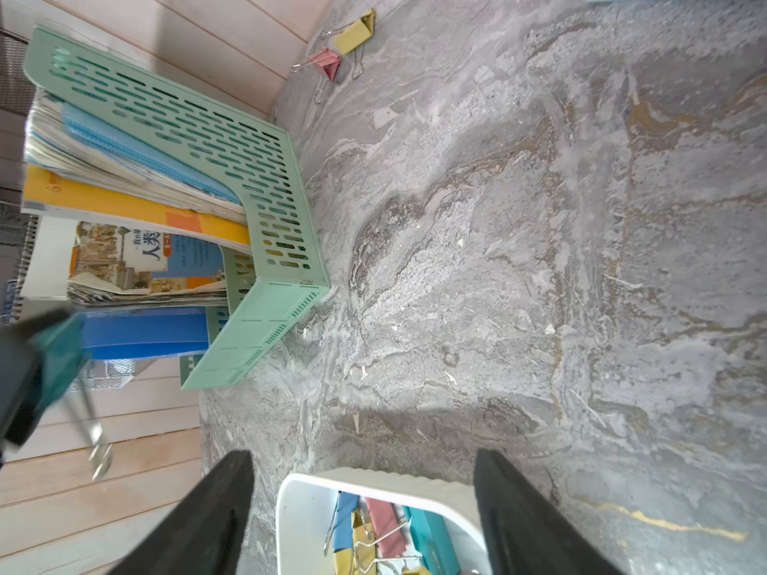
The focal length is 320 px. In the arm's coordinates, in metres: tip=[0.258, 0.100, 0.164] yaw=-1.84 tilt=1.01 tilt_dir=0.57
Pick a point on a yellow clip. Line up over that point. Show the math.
Yellow clip: at (360, 30)
Spot straight below the gripper: (561, 399)
Gap right in the image ≈ -0.168 m
Gap up in the image ≈ 0.342 m
Image right, in the arm's axes = (cos(yaw), sin(yaw)) = (cos(-1.84), sin(-1.84)) = (-0.266, -0.964)
Image up, in the arm's axes = (-sin(yaw), cos(yaw)) = (0.964, -0.266)
Move = gap right × image right + gap up × image up = -0.168 × (-0.266, -0.964) + 0.342 × (0.964, -0.266) = (0.374, 0.071) m
New position = tip + move = (0.258, 0.100) + (0.374, 0.071) = (0.632, 0.171) m
Distance to move = √(0.374² + 0.071²) = 0.381 m
Lined up already (within 0.02 m)? 0.381 ≥ 0.02, so no
